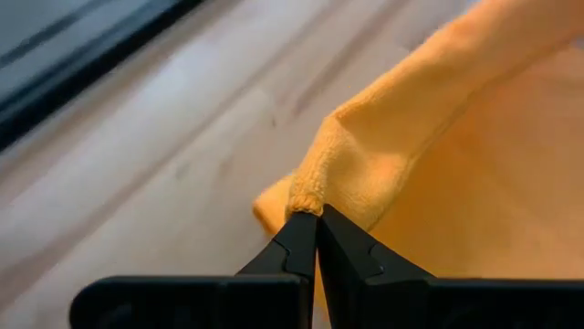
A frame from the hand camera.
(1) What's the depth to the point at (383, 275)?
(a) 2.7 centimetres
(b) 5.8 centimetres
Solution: b
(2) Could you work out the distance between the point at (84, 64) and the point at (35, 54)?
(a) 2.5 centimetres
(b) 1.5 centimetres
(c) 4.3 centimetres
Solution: c
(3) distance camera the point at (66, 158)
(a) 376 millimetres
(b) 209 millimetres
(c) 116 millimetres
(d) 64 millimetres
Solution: b
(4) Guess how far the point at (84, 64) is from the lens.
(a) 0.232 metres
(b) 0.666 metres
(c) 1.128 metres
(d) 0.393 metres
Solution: a
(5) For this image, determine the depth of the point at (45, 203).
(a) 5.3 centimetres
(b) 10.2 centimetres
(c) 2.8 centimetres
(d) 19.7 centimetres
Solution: d
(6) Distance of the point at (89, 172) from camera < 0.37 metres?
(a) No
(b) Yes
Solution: b
